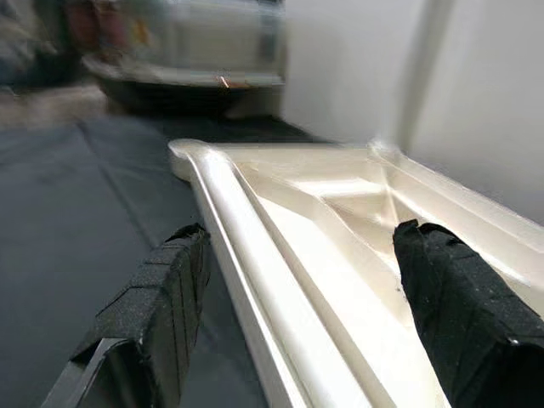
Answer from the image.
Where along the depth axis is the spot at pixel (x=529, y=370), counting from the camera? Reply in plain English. The z-distance from the camera to the spot at pixel (x=529, y=370) is 5.8 centimeters.
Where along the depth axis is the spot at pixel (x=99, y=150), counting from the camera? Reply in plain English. The z-distance from the camera to the spot at pixel (x=99, y=150) is 49.2 centimeters.
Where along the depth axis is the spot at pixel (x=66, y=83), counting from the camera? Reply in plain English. The z-distance from the camera to the spot at pixel (x=66, y=83) is 91.7 centimeters.
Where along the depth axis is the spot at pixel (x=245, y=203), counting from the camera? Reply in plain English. The z-distance from the camera to the spot at pixel (x=245, y=203) is 30.5 centimeters.
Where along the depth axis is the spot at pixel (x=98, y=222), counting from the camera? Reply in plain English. The z-distance from the camera to the spot at pixel (x=98, y=222) is 33.9 centimeters.
